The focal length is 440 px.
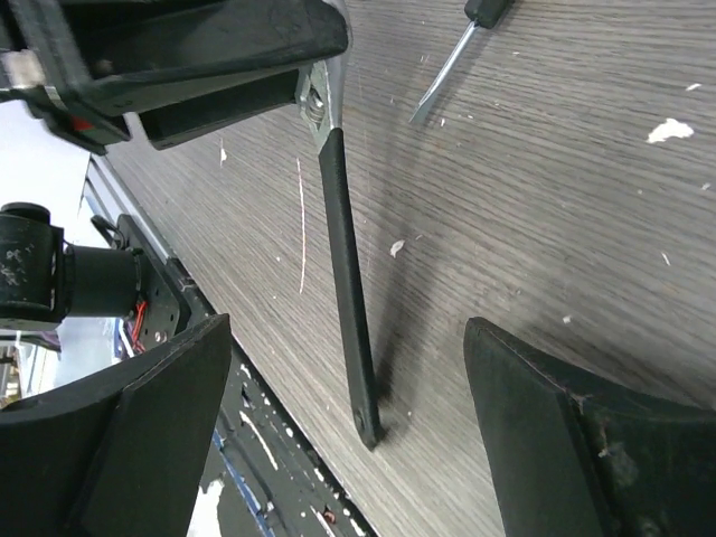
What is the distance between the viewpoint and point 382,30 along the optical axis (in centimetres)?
21.6

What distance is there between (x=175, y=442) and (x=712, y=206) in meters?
0.153

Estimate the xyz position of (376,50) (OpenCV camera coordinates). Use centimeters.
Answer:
(1.2, -11.1, 21.8)

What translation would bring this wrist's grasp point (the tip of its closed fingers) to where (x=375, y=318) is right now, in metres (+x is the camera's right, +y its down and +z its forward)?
(0.013, 0.003, 0.057)

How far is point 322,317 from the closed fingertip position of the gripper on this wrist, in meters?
0.086

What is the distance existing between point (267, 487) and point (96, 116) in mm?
218

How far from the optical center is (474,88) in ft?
0.577

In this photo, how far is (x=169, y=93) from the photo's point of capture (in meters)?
0.127

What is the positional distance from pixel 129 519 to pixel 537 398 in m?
0.083

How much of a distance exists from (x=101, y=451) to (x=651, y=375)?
0.459 feet

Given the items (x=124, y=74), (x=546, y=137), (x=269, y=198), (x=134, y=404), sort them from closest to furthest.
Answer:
(x=134, y=404) → (x=124, y=74) → (x=546, y=137) → (x=269, y=198)

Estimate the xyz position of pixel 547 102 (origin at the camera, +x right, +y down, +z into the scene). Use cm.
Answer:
(6.9, -6.1, 15.4)

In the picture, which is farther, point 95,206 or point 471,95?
point 95,206

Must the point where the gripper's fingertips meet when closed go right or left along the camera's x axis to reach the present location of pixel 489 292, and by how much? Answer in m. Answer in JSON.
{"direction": "right", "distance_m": 0.054}

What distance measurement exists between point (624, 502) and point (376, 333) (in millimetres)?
145

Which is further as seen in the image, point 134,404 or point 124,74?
point 124,74

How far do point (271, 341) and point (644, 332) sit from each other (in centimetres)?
19.5

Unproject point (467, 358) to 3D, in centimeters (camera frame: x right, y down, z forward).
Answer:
(3.8, 2.8, 14.5)

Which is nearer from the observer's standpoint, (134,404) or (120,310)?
(134,404)

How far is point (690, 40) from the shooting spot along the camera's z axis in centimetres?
12.5

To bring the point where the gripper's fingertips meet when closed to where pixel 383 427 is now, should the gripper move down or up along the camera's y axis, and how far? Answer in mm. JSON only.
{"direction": "down", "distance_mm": 52}

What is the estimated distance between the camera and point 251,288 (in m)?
0.287

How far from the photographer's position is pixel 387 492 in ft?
0.636

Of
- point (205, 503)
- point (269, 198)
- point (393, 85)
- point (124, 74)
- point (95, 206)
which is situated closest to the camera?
point (124, 74)

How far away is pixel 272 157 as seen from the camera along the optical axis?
0.918ft

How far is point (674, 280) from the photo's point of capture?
0.408 feet

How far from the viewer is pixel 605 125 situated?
140 mm
